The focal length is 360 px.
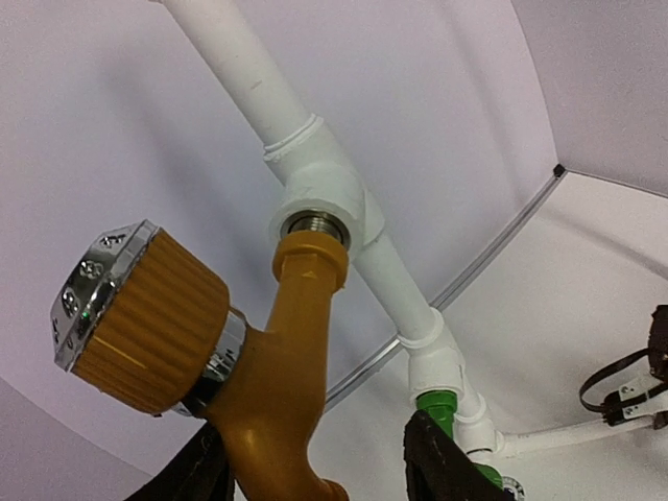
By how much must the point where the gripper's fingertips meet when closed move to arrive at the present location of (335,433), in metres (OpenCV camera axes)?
(0.018, 0.276, 0.463)

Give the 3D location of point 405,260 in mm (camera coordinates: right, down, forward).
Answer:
(145, 29, 632)

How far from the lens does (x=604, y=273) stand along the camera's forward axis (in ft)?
1.559

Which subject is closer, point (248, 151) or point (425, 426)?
point (425, 426)

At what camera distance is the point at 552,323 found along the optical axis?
483 mm

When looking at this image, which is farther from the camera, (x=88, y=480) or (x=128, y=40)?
(x=88, y=480)

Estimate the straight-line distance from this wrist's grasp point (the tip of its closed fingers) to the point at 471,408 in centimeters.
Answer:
24.0

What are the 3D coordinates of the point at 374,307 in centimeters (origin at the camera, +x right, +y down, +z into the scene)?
(8.8, 11.3, 62.6)

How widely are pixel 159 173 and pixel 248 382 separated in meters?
0.415

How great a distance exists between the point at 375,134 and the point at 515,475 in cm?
53.4

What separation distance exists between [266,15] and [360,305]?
0.485 meters

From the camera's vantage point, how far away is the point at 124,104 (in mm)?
381

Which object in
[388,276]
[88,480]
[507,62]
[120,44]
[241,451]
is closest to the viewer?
[241,451]

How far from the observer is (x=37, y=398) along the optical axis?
43.0cm

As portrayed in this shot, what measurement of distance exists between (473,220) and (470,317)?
20.0 cm

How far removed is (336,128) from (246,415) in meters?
0.474

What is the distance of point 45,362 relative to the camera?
425 millimetres

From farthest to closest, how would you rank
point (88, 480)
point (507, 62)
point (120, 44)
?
point (507, 62) → point (88, 480) → point (120, 44)

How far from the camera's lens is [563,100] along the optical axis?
2.007 ft

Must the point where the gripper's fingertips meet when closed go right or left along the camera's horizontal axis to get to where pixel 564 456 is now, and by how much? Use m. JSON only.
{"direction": "right", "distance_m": 0.308}

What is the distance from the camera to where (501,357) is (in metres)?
0.498

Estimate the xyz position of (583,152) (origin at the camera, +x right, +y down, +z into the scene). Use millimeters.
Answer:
(589, -208, 645)

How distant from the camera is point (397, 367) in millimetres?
596

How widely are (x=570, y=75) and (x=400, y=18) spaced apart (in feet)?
1.271

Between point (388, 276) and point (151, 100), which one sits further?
point (151, 100)

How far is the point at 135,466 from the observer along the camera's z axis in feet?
1.781

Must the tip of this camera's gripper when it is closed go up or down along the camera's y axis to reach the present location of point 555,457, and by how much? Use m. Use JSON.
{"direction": "down", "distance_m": 0.224}
